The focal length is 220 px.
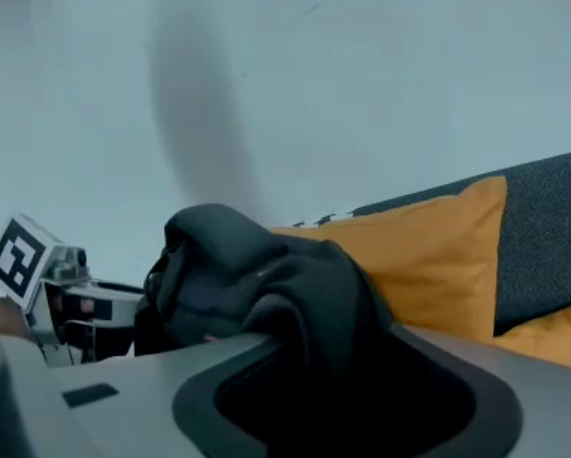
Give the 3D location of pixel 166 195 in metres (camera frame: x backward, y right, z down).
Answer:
(-0.654, -0.348, -0.094)

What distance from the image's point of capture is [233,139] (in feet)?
1.36

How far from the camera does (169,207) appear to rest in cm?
67.7

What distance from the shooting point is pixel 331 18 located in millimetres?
222

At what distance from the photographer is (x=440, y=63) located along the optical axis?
0.601ft

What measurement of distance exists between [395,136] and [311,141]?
0.423 ft

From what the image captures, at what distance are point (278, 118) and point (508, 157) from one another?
1.117 feet

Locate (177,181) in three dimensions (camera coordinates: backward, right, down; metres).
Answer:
(-0.588, -0.286, -0.119)

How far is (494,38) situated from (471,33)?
0.088 feet

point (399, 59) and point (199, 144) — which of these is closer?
point (399, 59)

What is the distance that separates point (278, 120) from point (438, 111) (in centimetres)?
23.8

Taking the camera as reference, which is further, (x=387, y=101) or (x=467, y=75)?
(x=387, y=101)

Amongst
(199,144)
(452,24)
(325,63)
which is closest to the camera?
(452,24)

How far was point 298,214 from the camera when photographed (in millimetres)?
432

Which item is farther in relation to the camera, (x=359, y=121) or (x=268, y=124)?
(x=268, y=124)

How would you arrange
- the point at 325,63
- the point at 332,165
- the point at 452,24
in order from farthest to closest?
the point at 332,165 > the point at 325,63 > the point at 452,24

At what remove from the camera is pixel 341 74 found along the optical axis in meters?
0.26

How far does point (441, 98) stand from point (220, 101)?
0.36m

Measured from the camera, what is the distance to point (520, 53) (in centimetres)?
12.0

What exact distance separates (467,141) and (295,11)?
0.29 m

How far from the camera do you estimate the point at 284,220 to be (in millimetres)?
459

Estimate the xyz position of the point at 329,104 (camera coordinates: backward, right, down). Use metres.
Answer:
(-0.289, 0.055, -0.176)

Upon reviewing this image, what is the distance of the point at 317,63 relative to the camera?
0.27 metres
